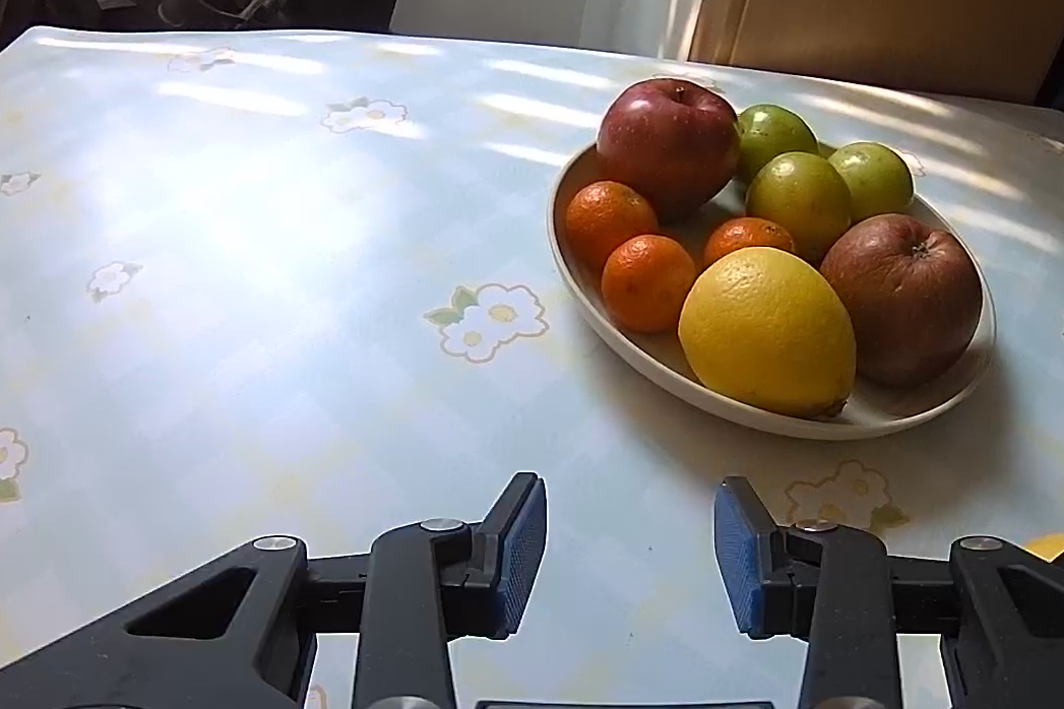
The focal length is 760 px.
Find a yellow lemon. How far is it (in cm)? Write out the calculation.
Pixel: (767, 333)
Endpoints: (685, 300), (855, 357)
Apparent size = √((855 - 685)² + (357 - 300)²) = 179 px
Real size ≈ 6.1 cm
Depth = focal length × real size / apparent size = 760 × 6.1 / 179 = 25.9 cm
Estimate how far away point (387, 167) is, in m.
0.348
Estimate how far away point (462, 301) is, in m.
0.291
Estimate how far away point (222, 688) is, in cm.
5.9
